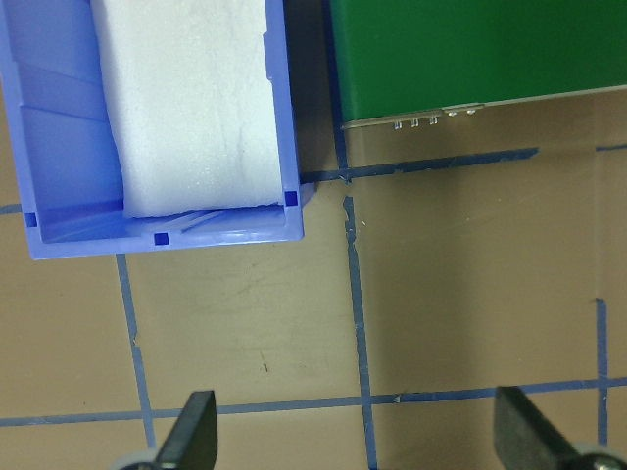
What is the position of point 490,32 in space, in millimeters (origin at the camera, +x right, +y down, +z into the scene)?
(134, -158, 350)

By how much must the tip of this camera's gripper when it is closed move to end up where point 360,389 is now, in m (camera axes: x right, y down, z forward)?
(0.034, 0.103, 0.319)

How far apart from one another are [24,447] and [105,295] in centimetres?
21.5

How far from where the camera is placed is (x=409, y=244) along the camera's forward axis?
451 millimetres

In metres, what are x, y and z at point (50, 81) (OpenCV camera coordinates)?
(-0.204, -0.119, 0.348)

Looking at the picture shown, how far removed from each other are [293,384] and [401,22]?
1.184 ft

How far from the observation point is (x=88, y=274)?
477mm

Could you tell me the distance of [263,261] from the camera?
1.522ft

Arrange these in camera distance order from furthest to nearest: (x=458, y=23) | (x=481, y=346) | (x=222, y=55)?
(x=481, y=346), (x=222, y=55), (x=458, y=23)

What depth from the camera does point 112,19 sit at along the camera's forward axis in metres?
0.403

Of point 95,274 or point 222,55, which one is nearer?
point 222,55

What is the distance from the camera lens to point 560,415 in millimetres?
470

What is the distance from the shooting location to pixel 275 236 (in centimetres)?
31.6

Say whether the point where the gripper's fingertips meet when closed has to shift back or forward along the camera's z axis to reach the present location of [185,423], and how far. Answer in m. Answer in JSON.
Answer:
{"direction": "back", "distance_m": 0.037}

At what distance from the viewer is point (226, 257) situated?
46.5 centimetres

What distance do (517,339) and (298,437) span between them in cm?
25.3

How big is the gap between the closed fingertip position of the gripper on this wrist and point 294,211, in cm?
17.3

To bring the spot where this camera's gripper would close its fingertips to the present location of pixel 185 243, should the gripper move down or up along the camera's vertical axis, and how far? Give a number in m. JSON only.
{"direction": "up", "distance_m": 0.053}

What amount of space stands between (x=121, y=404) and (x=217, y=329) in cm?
14.1

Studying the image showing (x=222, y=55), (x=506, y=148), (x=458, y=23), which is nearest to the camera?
(x=458, y=23)

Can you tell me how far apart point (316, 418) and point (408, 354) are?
120 mm

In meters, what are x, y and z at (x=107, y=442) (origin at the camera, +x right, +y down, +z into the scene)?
(-0.234, 0.231, 0.508)

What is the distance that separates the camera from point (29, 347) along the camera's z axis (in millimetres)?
495

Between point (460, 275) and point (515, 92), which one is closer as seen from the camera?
point (515, 92)

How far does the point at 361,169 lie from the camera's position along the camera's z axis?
44.3 centimetres

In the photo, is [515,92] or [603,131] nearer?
[515,92]

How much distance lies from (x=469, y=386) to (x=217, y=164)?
0.338 meters
